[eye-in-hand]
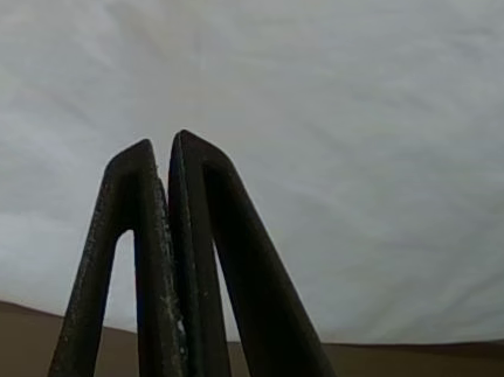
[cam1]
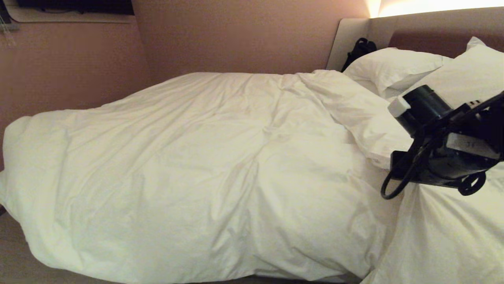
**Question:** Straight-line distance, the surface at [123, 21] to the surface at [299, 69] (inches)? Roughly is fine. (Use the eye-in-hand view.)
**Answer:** 3 inches

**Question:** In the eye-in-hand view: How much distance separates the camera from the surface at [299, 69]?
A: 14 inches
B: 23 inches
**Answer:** A

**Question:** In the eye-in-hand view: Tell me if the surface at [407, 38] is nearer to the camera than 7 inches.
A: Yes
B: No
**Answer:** B

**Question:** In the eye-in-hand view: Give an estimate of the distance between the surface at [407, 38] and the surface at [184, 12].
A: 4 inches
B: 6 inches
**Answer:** A

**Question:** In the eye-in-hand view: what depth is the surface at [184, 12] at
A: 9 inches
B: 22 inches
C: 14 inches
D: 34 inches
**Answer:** C

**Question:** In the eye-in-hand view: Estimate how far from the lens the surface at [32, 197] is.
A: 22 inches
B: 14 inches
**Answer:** B

